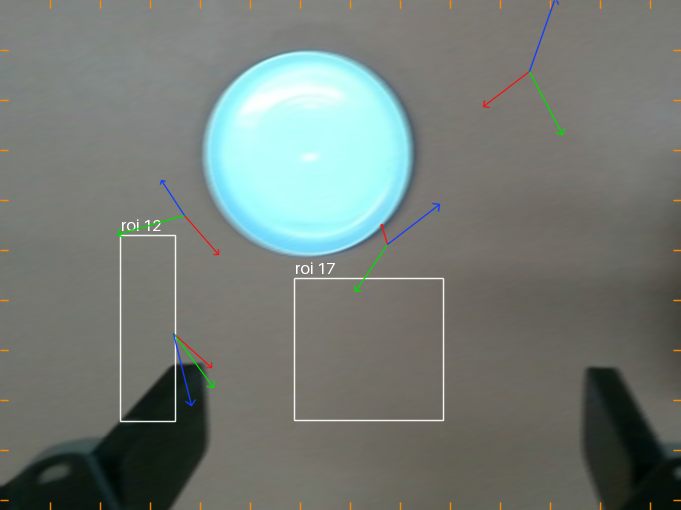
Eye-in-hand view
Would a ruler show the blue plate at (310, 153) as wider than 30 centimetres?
No.
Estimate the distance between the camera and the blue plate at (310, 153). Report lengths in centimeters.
Looking through the camera, the blue plate at (310, 153) is about 59.2 centimetres away.
